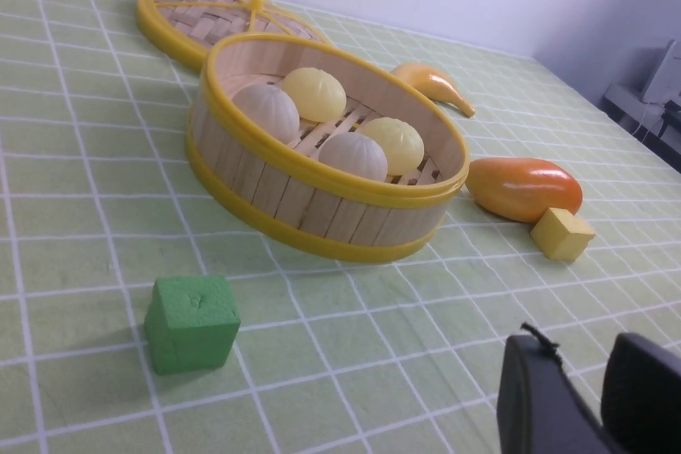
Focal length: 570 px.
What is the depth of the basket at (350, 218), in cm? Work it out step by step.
True size ≈ 19.7 cm
Edge pixels: (198, 94), (446, 208)
Size in pixels = √((446 − 198)² + (208 − 94)²) = 273 px
Depth = focal length × true size ÷ size in pixels = 570 × 19.7 ÷ 273 = 41.1 cm
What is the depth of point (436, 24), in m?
0.941
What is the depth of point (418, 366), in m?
0.354
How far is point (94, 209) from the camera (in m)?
0.347
